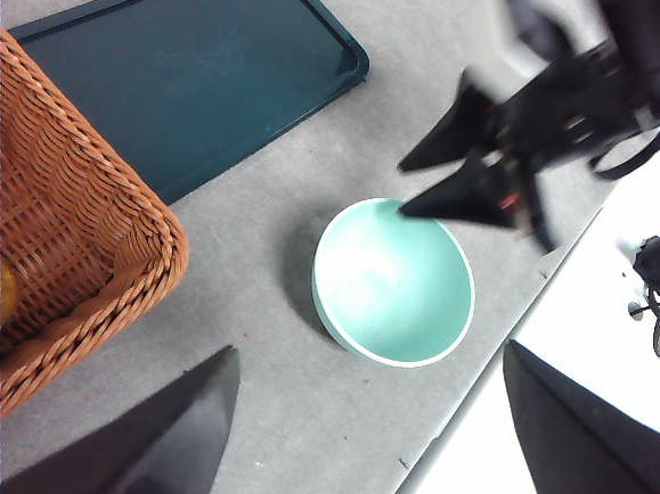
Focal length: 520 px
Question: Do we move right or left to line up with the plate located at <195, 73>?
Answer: Left

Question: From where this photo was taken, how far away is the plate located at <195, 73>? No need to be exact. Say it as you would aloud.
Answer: Forty-one centimetres

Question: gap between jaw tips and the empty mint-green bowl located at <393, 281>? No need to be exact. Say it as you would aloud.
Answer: Twenty-nine centimetres

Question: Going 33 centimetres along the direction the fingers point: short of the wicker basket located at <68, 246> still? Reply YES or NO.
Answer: NO

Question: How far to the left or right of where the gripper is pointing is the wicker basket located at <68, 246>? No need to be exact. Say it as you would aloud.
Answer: Left nineteen centimetres

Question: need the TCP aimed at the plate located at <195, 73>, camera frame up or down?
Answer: Up

